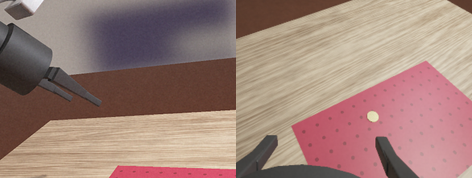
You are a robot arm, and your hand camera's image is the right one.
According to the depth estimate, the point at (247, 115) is 33.0 centimetres from the camera.
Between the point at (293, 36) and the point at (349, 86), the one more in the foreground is the point at (349, 86).
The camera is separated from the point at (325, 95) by 37.5 centimetres.
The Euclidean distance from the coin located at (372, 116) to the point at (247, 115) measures 23.1 centimetres.
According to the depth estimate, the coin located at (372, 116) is 35.8 centimetres from the camera.
